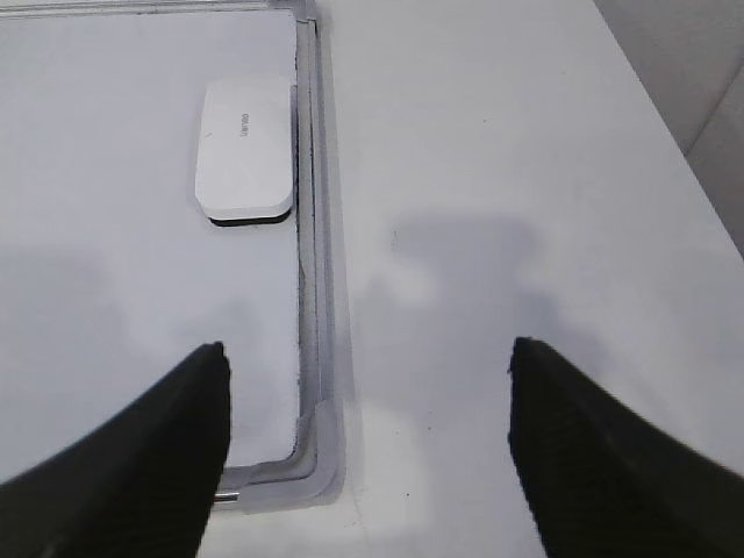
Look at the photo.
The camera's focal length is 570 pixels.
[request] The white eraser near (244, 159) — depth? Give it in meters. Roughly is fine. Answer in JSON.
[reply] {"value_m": 0.37}
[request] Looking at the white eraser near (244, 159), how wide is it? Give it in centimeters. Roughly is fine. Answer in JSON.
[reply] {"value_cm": 6}
